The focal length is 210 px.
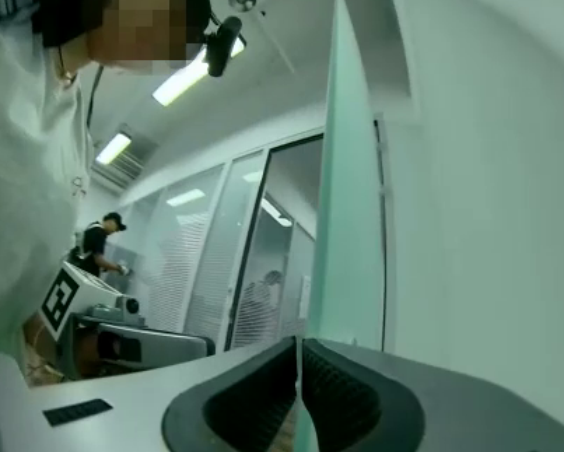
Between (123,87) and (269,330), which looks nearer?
(269,330)

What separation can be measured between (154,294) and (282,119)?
1898 millimetres

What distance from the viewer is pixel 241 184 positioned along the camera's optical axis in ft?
5.336

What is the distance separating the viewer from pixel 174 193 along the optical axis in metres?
2.253

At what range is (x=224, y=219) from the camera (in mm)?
1560

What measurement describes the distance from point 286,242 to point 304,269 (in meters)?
0.200

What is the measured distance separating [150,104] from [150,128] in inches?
21.25

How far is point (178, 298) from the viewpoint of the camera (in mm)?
1487

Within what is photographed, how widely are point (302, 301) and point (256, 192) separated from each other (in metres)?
0.825

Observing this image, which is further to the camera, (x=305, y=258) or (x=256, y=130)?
(x=256, y=130)

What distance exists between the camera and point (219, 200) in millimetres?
1693

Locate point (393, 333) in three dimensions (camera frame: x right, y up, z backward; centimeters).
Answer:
(42.9, -41.8, -69.8)

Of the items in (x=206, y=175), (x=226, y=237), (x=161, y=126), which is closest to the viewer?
(x=226, y=237)

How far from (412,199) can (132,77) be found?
11.642ft

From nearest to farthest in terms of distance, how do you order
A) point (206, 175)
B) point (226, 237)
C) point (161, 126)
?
1. point (226, 237)
2. point (206, 175)
3. point (161, 126)

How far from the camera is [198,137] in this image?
2563mm

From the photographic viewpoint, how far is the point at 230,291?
4.006 ft

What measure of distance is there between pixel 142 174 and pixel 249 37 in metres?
2.920

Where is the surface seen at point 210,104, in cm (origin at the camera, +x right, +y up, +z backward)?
(-103.4, 173.9, -273.2)

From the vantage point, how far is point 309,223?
1.138 metres

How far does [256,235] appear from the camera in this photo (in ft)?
4.299

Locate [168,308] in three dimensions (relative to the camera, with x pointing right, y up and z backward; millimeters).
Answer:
(-902, -646, -1508)

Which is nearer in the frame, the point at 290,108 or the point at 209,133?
the point at 290,108
